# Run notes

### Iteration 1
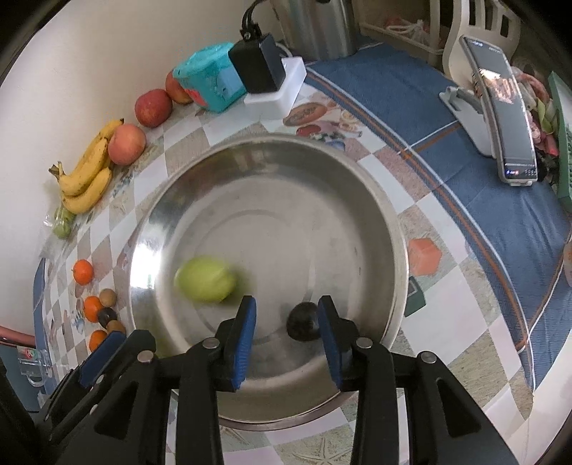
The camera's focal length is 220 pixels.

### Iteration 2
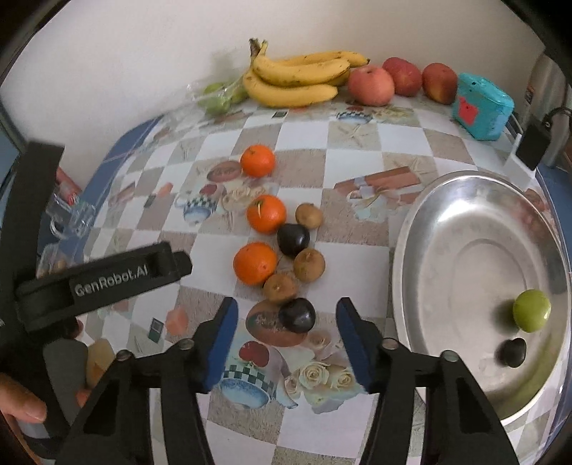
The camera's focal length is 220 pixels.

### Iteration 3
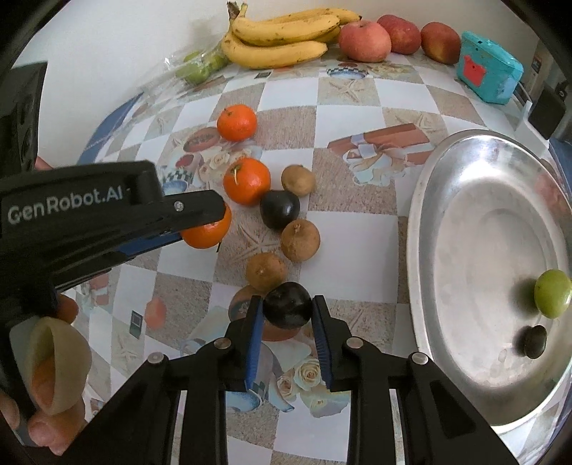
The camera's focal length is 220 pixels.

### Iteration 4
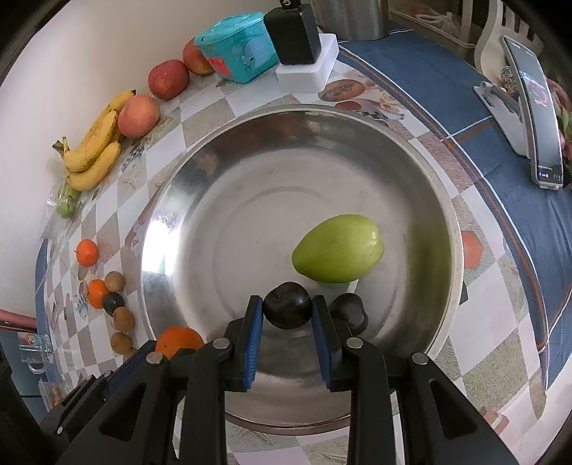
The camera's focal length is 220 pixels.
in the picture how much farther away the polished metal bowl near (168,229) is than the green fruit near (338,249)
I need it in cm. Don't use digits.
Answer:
six centimetres
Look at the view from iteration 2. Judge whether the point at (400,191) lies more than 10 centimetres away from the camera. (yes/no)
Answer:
yes
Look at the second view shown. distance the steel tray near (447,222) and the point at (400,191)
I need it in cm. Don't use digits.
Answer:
six centimetres
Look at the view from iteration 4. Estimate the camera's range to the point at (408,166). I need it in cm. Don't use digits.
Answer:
twelve centimetres
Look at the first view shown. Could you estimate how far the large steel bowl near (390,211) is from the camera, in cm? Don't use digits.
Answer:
twelve centimetres
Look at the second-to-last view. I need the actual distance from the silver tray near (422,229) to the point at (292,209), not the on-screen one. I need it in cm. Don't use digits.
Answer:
eight centimetres
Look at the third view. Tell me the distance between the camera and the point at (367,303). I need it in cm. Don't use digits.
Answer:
thirteen centimetres
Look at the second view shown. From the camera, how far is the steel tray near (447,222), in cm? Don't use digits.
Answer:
sixteen centimetres
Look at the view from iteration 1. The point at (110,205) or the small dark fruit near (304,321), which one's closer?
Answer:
the small dark fruit near (304,321)
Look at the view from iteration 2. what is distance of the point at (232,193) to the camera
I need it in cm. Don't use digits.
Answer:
twenty-four centimetres
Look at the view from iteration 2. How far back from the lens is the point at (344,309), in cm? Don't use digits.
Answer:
ten centimetres
